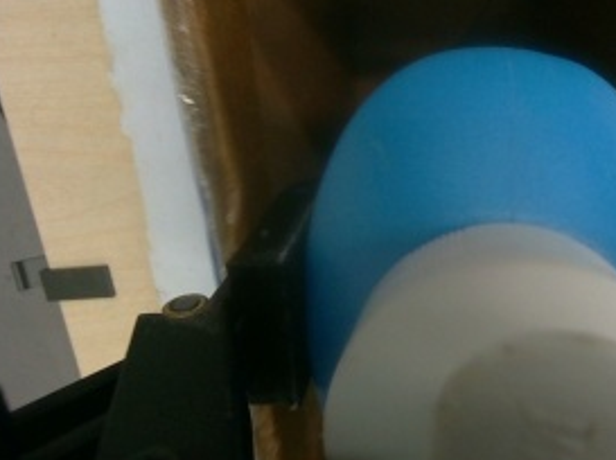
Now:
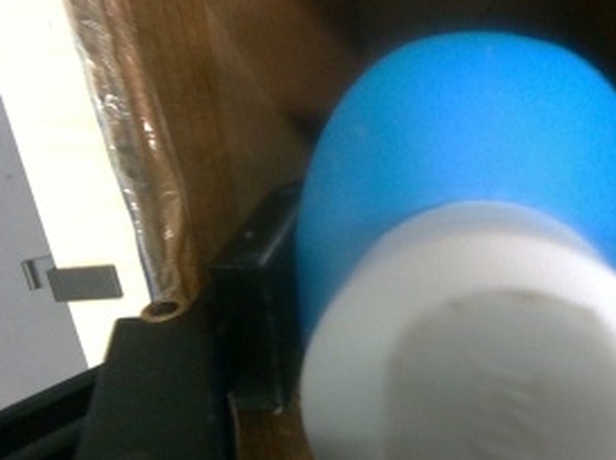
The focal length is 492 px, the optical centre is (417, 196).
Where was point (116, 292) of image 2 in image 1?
[109, 291]
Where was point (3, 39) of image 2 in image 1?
[5, 48]
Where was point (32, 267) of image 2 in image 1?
[21, 267]
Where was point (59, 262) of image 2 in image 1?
[52, 263]
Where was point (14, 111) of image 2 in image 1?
[13, 117]
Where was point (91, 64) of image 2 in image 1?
[169, 85]
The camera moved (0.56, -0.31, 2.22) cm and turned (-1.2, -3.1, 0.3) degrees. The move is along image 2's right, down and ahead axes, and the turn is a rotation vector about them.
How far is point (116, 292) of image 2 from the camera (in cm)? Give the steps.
Same point in image 1: (109, 291)
Lens distortion: small
Corrected for the turn = (109, 291) rotated by (1.2, 3.1, -0.3) degrees = (146, 279)
Parallax in x = 146 - 116 = 30 px
Pixels from centre = 146 - 417 = -271 px
Depth = (focal length · move right - pixels from centre · move ahead) / parallax = (492 · 0.56 - (-271) · 2.22) / 30 = (275.52 - (-601.62)) / 30 = 877.14 / 30 = 29.2 cm
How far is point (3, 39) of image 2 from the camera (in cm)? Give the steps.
Same point in image 1: (5, 48)
Lens distortion: small
Corrected for the turn = (5, 48) rotated by (1.2, 3.1, -0.3) degrees = (45, 45)
Parallax in x = 45 - 3 = 42 px
Pixels from centre = 45 - 417 = -372 px
Depth = (focal length · move right - pixels from centre · move ahead) / parallax = (492 · 0.56 - (-372) · 2.22) / 42 = (275.52 - (-825.84)) / 42 = 1101.36 / 42 = 26.2 cm
